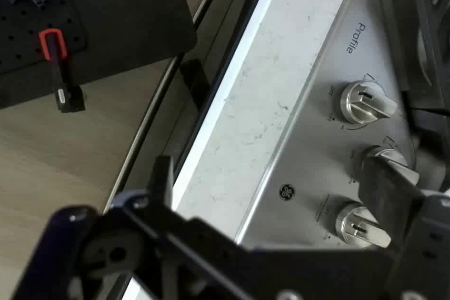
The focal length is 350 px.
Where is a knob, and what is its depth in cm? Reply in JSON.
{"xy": [368, 102], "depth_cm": 31.6}
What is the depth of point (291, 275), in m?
0.078
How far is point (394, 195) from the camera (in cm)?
13.2
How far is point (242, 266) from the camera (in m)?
0.079
